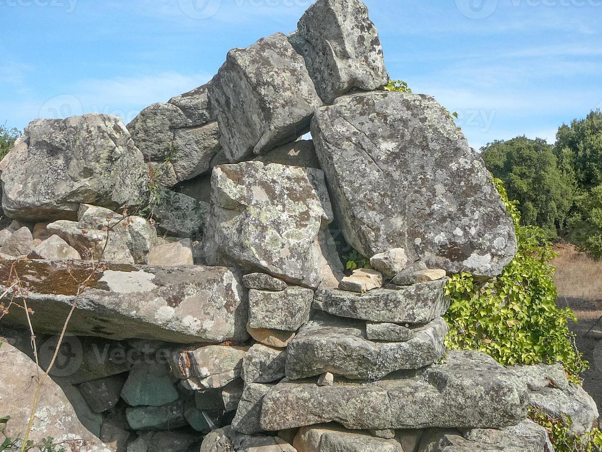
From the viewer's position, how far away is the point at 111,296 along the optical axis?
4948 millimetres

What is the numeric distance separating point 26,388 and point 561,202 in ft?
67.9

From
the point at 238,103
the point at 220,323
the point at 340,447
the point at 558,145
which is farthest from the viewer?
the point at 558,145

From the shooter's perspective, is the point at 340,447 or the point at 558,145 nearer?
the point at 340,447

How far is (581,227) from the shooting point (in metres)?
12.7

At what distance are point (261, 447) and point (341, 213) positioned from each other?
2.67 m

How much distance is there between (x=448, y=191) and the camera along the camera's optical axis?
19.1 ft

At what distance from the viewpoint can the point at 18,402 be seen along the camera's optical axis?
218 inches

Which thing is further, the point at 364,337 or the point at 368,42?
the point at 368,42

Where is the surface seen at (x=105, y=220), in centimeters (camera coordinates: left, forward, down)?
(236, 634, -7)

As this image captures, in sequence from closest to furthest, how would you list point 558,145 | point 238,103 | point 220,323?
point 220,323
point 238,103
point 558,145

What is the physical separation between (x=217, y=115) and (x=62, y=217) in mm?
2407

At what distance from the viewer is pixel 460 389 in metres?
4.51

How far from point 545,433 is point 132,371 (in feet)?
14.9

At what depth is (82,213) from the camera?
6.49 metres

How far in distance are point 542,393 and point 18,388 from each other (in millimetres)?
5647

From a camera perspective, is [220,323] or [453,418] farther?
[220,323]

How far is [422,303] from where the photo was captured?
16.6ft

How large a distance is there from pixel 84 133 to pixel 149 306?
2621 millimetres

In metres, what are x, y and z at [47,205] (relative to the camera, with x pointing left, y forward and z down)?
(3.11, 6.43, -0.26)

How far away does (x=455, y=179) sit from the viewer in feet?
19.2

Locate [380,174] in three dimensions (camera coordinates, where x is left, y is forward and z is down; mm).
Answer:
(-882, 5865, -572)

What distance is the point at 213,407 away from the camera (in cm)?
613
